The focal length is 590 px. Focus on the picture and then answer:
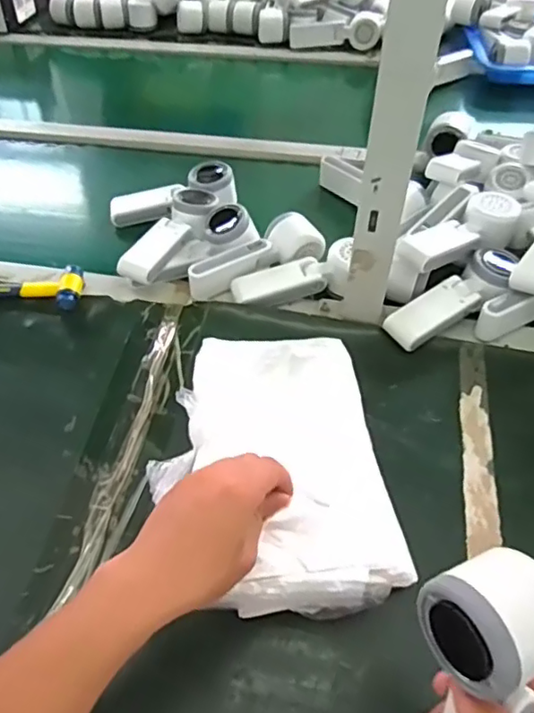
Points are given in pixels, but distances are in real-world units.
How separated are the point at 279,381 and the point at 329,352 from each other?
5.7 cm

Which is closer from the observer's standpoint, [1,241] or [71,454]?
[71,454]

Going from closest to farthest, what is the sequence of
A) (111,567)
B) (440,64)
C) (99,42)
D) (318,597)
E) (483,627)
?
1. (483,627)
2. (111,567)
3. (318,597)
4. (440,64)
5. (99,42)

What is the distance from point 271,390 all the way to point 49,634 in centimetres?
27.4

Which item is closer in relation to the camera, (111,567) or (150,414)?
(111,567)

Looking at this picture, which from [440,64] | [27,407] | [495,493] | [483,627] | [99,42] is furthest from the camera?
[99,42]

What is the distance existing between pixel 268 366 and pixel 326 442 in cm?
8.8

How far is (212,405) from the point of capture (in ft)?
1.724

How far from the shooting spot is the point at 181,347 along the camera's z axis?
0.625 meters

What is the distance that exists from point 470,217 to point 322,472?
0.363m

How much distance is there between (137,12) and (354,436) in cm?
107.1

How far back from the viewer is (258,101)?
217.7cm

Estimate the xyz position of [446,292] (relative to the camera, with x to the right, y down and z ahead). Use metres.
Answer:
(0.189, -0.068, 0.640)

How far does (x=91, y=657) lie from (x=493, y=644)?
0.212 meters

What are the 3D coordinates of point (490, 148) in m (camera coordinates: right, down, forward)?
(0.301, -0.282, 0.818)

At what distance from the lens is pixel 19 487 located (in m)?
0.578

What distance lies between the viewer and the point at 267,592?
0.439m

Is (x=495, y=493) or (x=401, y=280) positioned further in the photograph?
(x=401, y=280)

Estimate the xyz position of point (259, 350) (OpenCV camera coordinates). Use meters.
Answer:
(-0.008, -0.006, 0.561)

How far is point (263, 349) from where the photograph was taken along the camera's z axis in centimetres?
56.2

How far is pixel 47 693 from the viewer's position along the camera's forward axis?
0.322 metres

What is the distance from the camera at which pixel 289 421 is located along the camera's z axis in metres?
0.527

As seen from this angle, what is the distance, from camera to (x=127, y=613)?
1.128 ft
